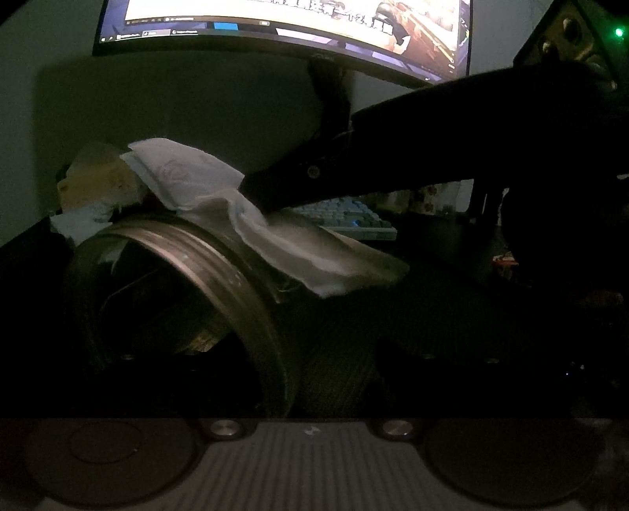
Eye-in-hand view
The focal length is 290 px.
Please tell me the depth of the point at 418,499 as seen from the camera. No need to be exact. 4cm.
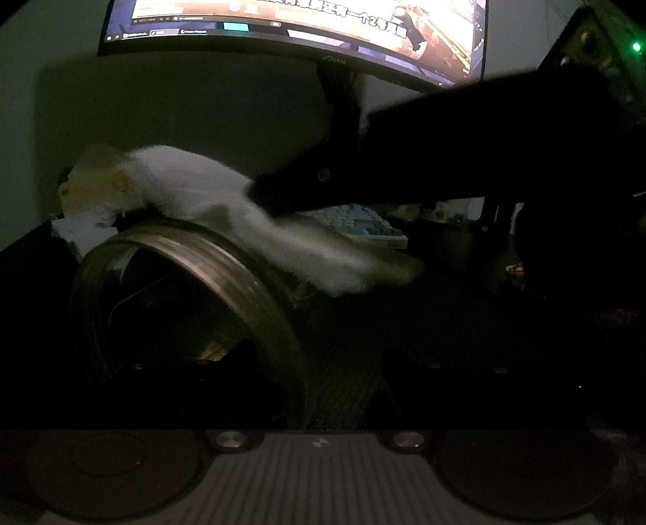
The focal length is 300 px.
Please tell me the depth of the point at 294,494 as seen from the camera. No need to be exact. 4cm.
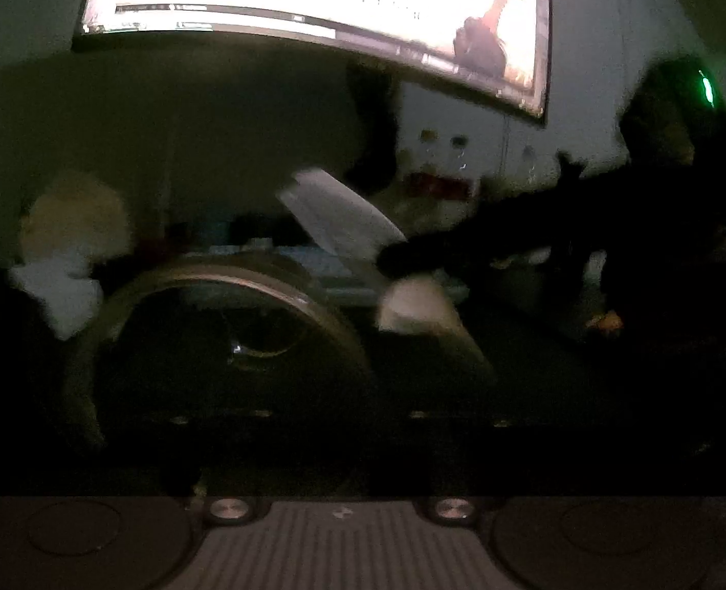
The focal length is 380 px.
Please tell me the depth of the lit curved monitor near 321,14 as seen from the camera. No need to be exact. 39cm.
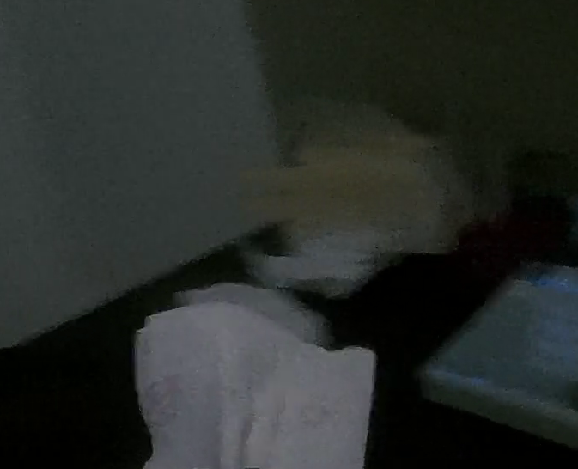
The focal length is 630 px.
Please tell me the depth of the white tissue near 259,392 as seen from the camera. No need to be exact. 14cm.
